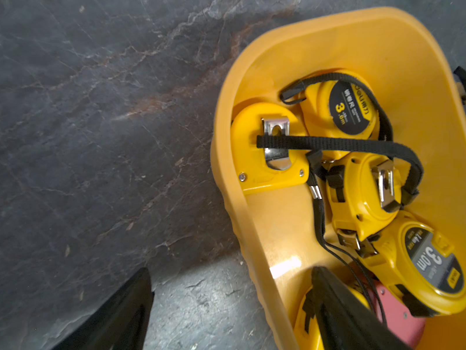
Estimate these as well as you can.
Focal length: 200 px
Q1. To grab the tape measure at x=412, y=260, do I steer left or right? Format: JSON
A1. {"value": "right"}

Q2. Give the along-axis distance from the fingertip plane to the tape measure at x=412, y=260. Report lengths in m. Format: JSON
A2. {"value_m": 0.029}

